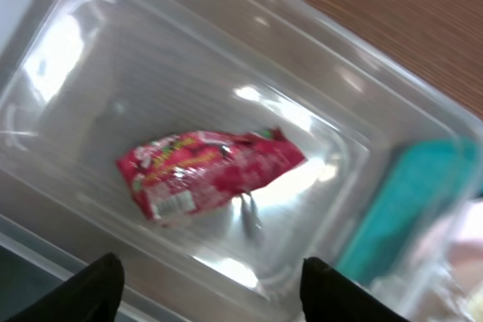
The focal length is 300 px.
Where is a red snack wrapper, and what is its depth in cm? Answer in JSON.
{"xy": [195, 168], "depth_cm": 22.6}
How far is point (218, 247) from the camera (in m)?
0.254
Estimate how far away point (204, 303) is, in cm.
25.7
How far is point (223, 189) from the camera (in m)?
0.229
